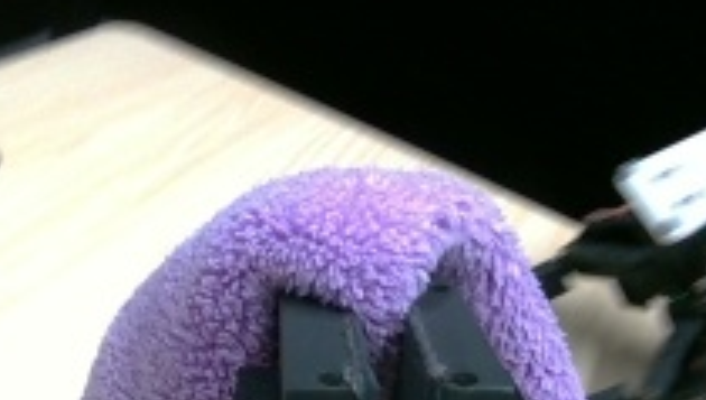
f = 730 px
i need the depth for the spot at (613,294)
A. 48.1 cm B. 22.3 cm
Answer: A
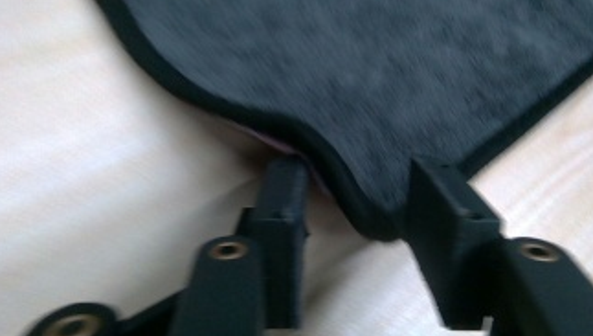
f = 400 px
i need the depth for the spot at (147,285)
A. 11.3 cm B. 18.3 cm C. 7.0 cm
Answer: A
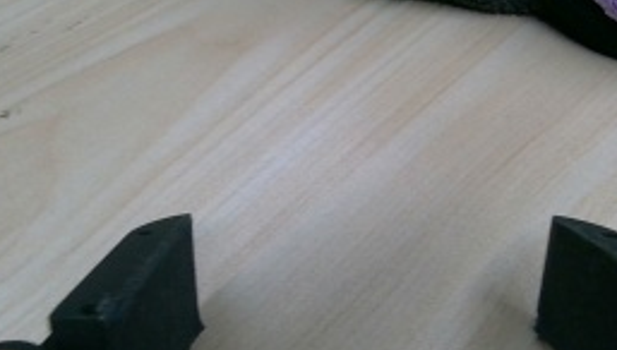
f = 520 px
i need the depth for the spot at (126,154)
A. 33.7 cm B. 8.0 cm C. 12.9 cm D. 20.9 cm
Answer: C
